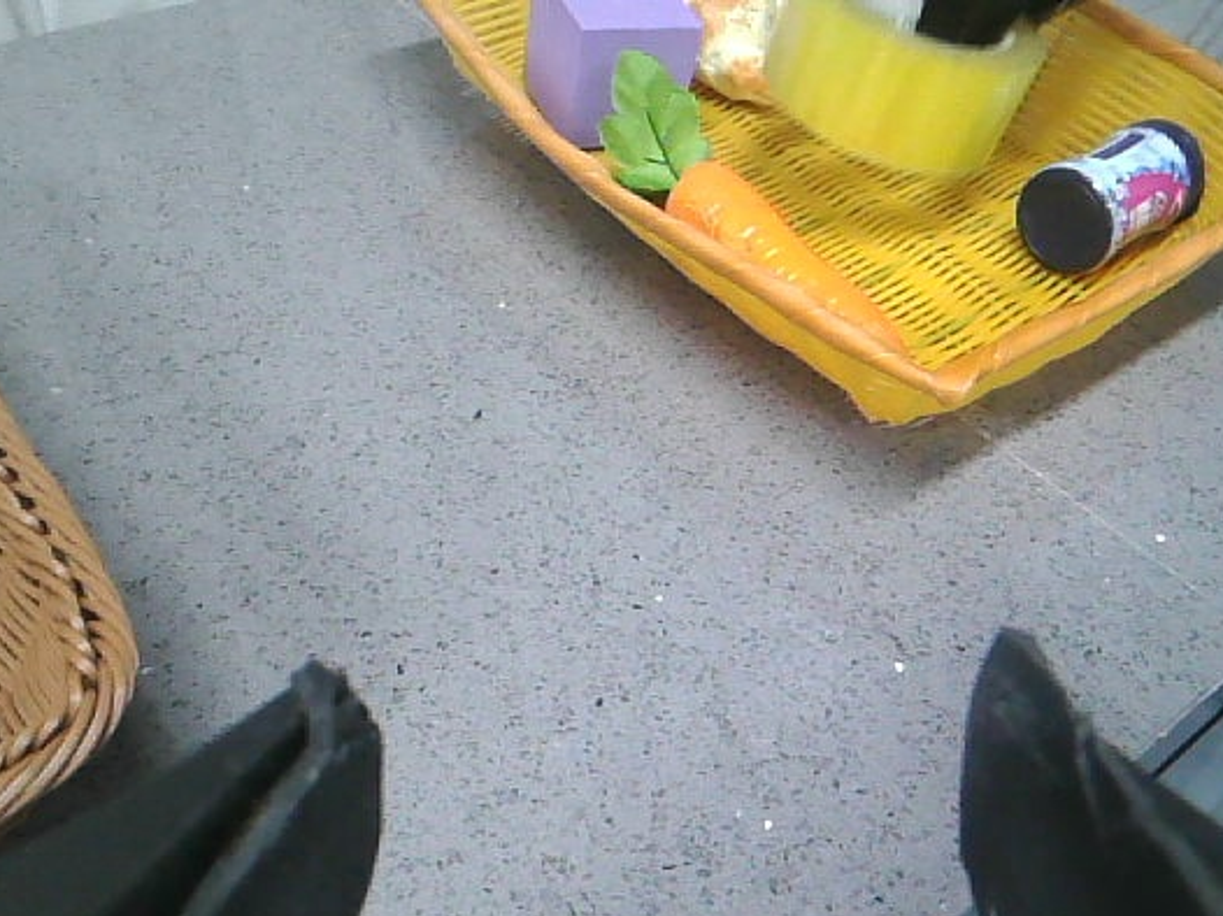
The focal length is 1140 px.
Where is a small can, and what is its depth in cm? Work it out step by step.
Position in the image: (1091, 203)
Edges: (1024, 241), (1201, 152)
Apparent size = sqrt((1201 - 1024)^2 + (241 - 152)^2) = 198 px
Physical size ≈ 8.6 cm
Depth = focal length * physical size / apparent size = 1140 * 8.6 / 198 = 49.5 cm
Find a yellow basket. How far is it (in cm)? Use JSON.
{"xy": [931, 245], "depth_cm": 51.5}
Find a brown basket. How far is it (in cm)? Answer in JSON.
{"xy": [40, 628], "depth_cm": 28.5}
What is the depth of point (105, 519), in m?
0.382
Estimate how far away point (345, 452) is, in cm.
41.1
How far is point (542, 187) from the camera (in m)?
0.539
